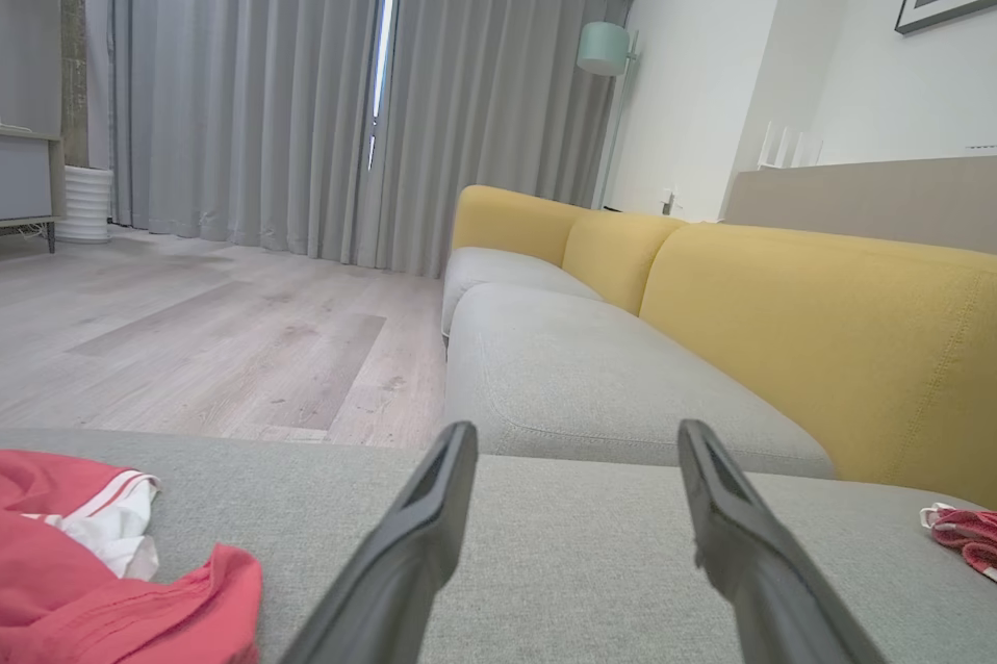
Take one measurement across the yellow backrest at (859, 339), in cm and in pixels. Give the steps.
Actual size ≈ 40.4 cm
Opposite edges: (835, 464), (879, 241)
Size in the image = sqrt((879 - 835)^2 + (464 - 241)^2) = 227 px
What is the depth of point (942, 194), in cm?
105.9
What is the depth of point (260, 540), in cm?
28.4
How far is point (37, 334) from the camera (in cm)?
132.3
